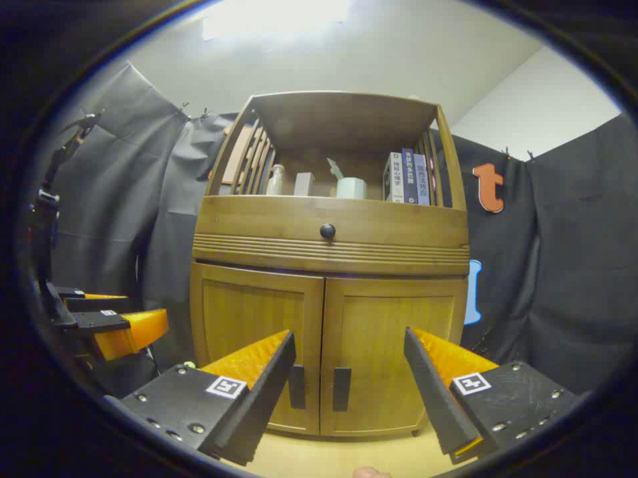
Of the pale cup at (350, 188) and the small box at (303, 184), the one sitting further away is the small box.
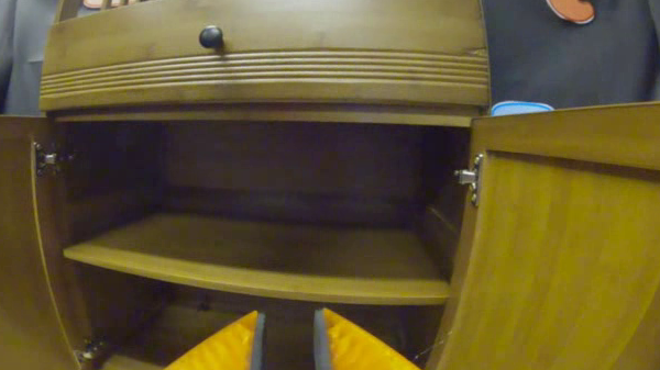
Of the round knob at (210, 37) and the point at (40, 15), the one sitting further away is the point at (40, 15).
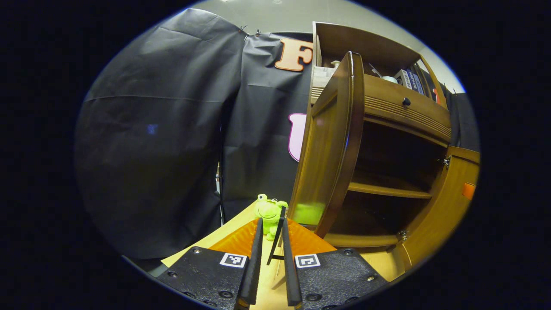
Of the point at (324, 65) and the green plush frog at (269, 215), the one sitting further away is the point at (324, 65).
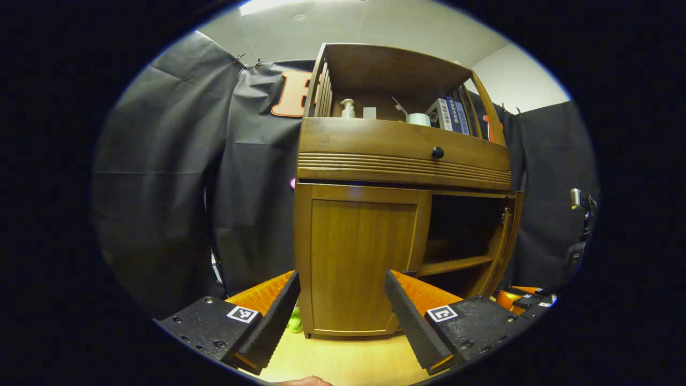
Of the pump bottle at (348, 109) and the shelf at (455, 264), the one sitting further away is the pump bottle.
